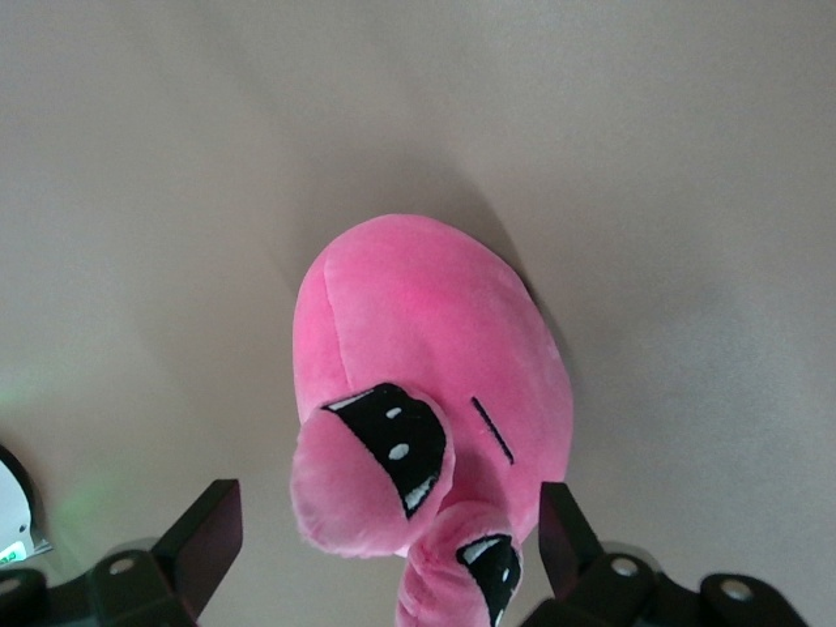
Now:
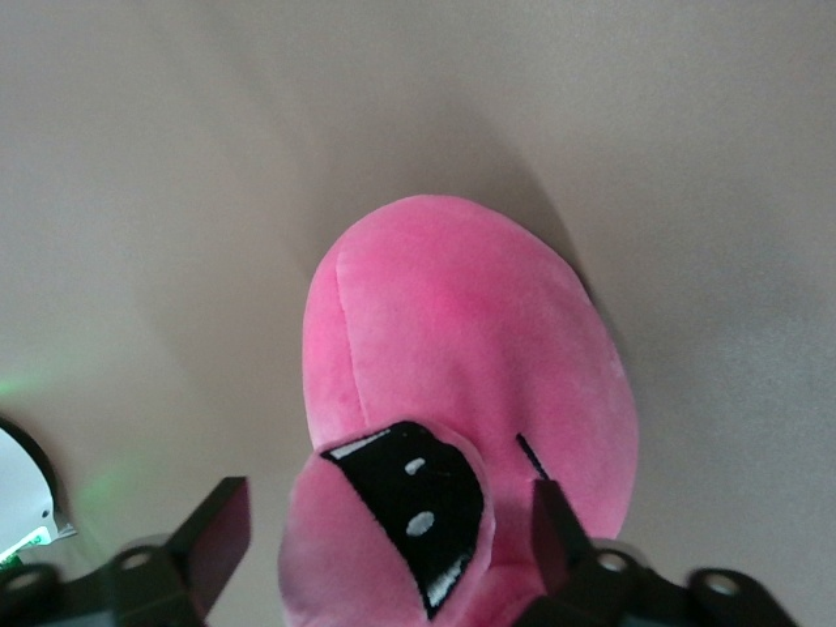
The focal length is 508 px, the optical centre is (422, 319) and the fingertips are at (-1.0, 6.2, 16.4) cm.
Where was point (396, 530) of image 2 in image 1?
[381, 454]
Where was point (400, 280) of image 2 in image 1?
[377, 279]
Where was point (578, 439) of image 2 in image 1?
[519, 402]
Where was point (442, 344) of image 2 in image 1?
[411, 328]
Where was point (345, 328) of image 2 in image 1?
[333, 319]
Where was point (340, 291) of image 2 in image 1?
[327, 290]
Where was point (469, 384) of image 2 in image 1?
[434, 359]
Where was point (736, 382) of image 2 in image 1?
[654, 367]
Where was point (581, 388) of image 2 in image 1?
[522, 363]
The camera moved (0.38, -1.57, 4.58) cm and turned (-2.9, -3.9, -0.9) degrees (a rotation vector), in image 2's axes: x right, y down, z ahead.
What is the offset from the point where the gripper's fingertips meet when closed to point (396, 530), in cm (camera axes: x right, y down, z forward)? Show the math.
Match in image 1: (381, 454)
Lens distortion: small
Corrected for the turn = (381, 454) rotated by (2.9, 3.9, 0.9) degrees = (414, 426)
Disparity in y = 426 − 530 = -104 px
Pixels from centre = 426 − 319 = 107 px
Depth = (focal length × move down − pixels from centre × move ahead) ÷ disparity = (508 × (-1.57) − 107 × 4.58) ÷ (-104) = (-797.56 − 490.06) ÷ (-104) = -1287.62 ÷ (-104) = 12.4 cm
Right of the camera = (x − centre x) × depth ÷ focal length = (396 − 422) × 12.4 ÷ 508 = -0.6 cm
Down from the camera = (y − centre y) × depth ÷ focal length = (530 − 319) × 12.4 ÷ 508 = 5.2 cm
From the fingertips = (right, down, depth) − fingertips = (-0.6, 5.2, 12.4) − (-1.0, 6.2, 16.4) = (0.4, -1.0, -4.0) cm
Between the fingers? maybe
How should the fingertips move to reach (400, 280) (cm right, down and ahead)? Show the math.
Match in image 1: (377, 279)
Lens distortion: small
Corrected for the turn = (377, 279) rotated by (2.9, 3.9, 0.9) degrees = (412, 253)
Disparity in y = 253 − 280 = -27 px
Pixels from centre = 253 − 319 = -66 px
Depth = (focal length × move down − pixels from centre × move ahead) ÷ disparity = (508 × (-1.57) − (-66) × 4.58) ÷ (-27) = (-797.56 − (-302.28)) ÷ (-27) = -495.28 ÷ (-27) = 18.3 cm
Right of the camera = (x − centre x) × depth ÷ focal length = (400 − 422) × 18.3 ÷ 508 = -0.8 cm
Down from the camera = (y − centre y) × depth ÷ focal length = (280 − 319) × 18.3 ÷ 508 = -1.4 cm
From the fingertips = (right, down, depth) − fingertips = (-0.8, -1.4, 18.3) − (-1.0, 6.2, 16.4) = (0.2, -7.6, 1.9) cm
Between the fingers? no
